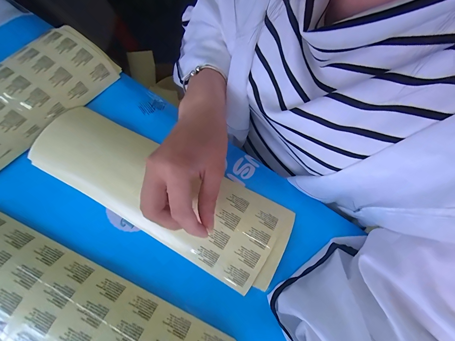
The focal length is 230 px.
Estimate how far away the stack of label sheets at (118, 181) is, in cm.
27.0
